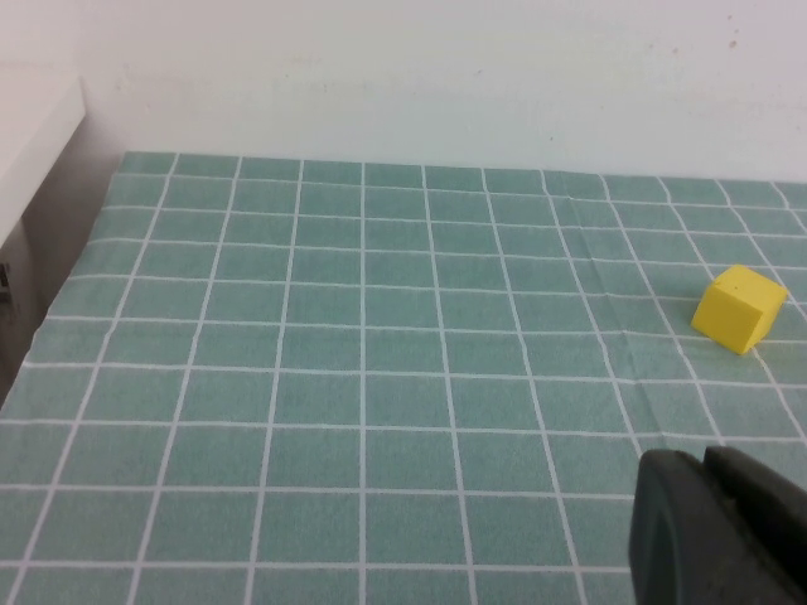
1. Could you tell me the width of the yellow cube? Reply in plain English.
Probably around 0.042 m.
